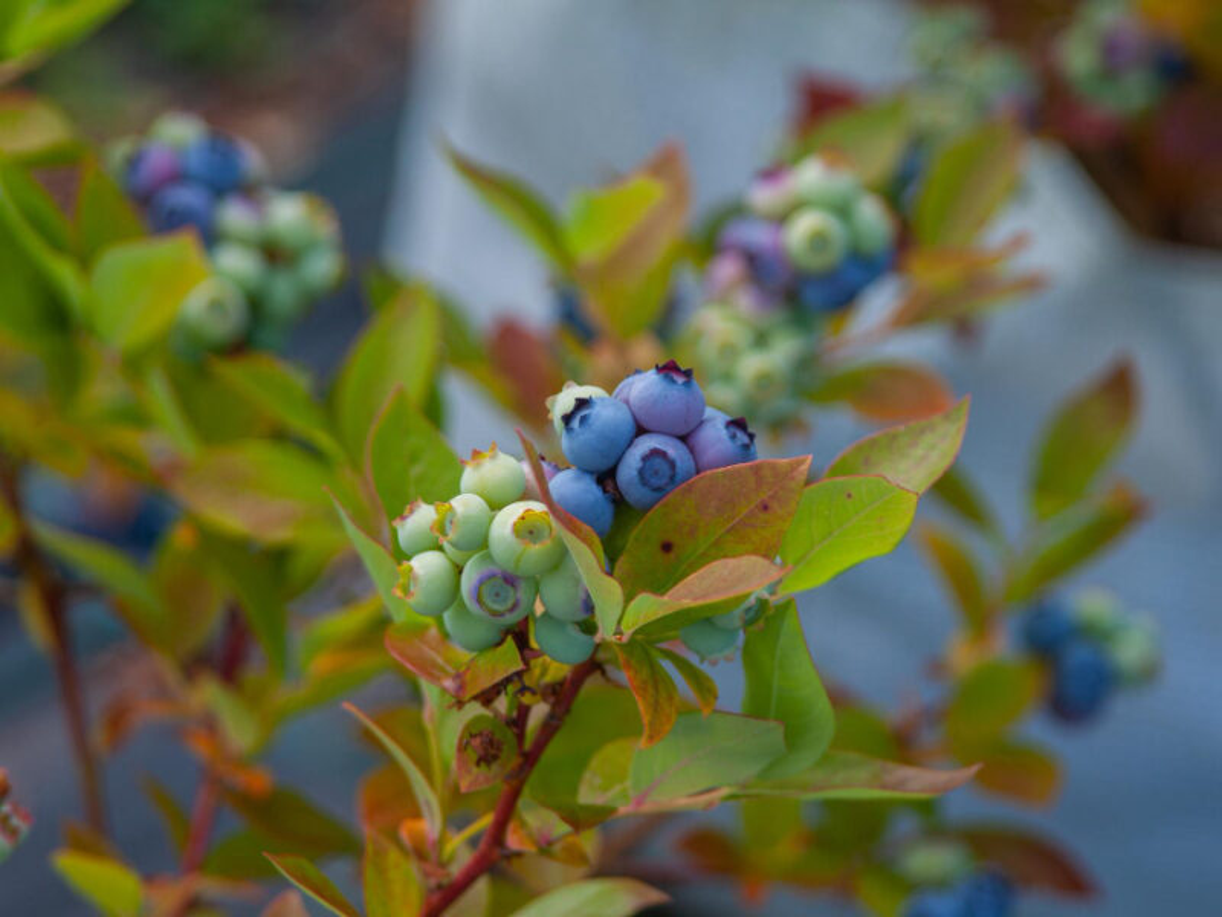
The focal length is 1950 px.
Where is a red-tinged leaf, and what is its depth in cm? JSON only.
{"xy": [862, 780], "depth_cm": 34.3}
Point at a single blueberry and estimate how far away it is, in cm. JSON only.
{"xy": [653, 468], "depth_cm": 32.0}
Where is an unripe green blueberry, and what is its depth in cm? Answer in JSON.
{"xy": [497, 590], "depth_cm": 31.3}
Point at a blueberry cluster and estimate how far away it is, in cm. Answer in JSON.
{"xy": [235, 233], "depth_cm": 47.4}
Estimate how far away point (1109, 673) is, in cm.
58.2
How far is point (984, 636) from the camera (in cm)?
56.5
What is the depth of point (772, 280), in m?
0.48
